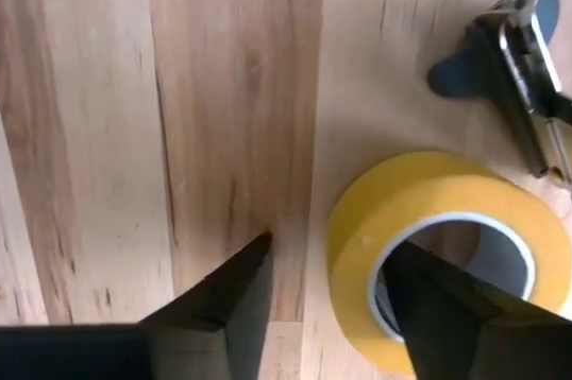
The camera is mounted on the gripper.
Find the offset of the yellow tape roll at 453,253 from the fingertip point, expressed in the gripper frame. Report lengths in mm. Answer: Shift 38 millimetres to the right, 2 millimetres down and 1 millimetre forward.
What distance is the black staple remover at 527,83 from the camera at (mm)? Answer: Around 84 millimetres.
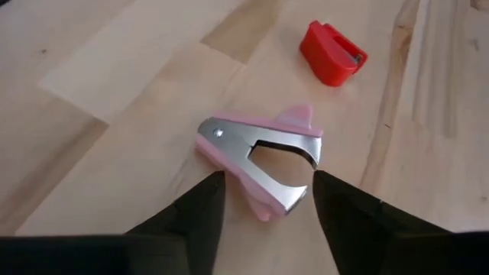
Find the offset of the small red stapler from the fingertip point, expressed in the gripper frame. Report lengths in mm. Answer: Shift 36 millimetres to the right, 55 millimetres up and 55 millimetres forward.
What distance is the pink stapler remover from the camera at (mm)? Answer: Around 110 millimetres.
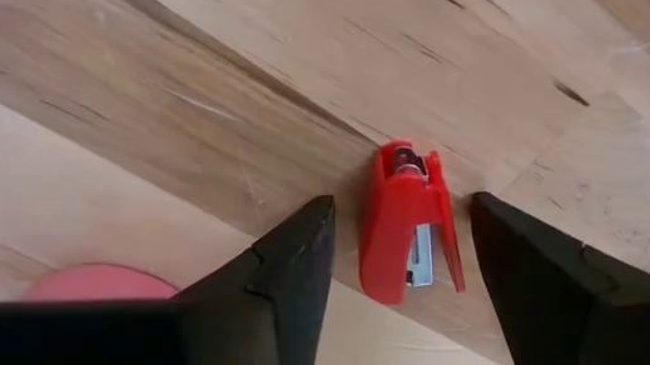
What distance is the small red stapler at 405,221 from the camera at (mm)? Answer: Around 94 millimetres.
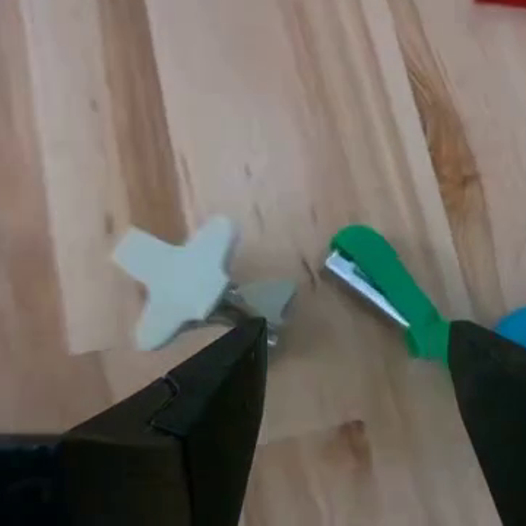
What distance is the small green stapler at 385,288 from the camera at (mm)? Answer: Around 152 millimetres.
